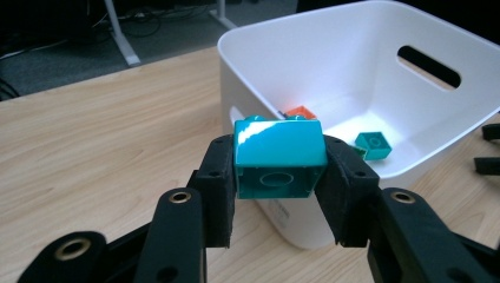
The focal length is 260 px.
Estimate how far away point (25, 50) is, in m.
1.48
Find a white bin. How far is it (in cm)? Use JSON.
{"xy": [354, 53], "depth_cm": 34.8}
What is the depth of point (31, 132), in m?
0.32
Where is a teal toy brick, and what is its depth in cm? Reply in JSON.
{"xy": [280, 157], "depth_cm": 8.9}
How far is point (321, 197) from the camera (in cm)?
9.3
